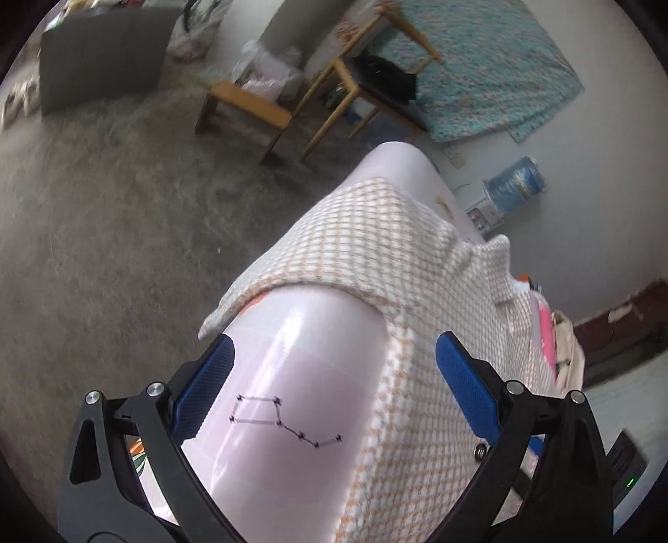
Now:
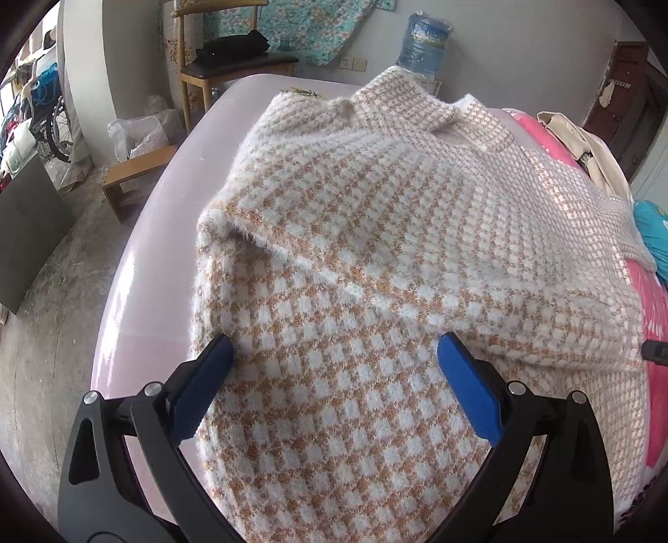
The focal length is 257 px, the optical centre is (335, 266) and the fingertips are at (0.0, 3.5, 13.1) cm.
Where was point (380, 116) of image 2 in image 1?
[480, 276]
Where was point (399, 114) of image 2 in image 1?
[489, 281]
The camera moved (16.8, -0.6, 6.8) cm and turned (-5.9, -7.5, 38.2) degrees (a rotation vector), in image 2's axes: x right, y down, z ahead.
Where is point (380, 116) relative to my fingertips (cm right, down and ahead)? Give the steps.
In image 1: (480, 276)
Lens distortion: too large to triangulate
Estimated depth: about 23.8 cm
Right of the camera: about 4.7 cm
Down from the camera: about -16.1 cm
Offset = (right, down, depth) - fingertips = (4.7, -16.1, 23.8) - (0.0, 3.5, 13.1) = (4.7, -19.6, 10.7) cm
Between the fingers? no
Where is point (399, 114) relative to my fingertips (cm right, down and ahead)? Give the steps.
In image 1: (489, 281)
Lens distortion: too large to triangulate
Estimated depth: about 25.0 cm
Right of the camera: about 7.3 cm
Down from the camera: about -17.4 cm
Offset = (right, down, depth) - fingertips = (7.3, -17.4, 25.0) - (0.0, 3.5, 13.1) = (7.3, -20.9, 11.9) cm
Between the fingers? no
